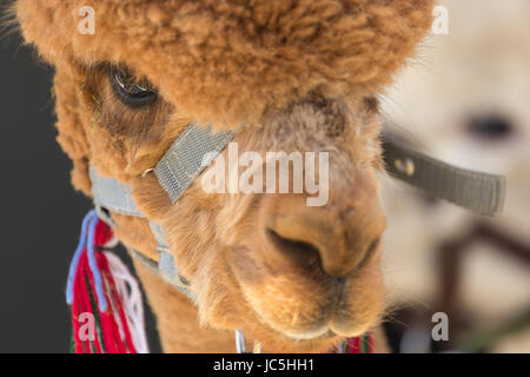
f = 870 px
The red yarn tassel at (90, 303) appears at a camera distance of 53 cm.
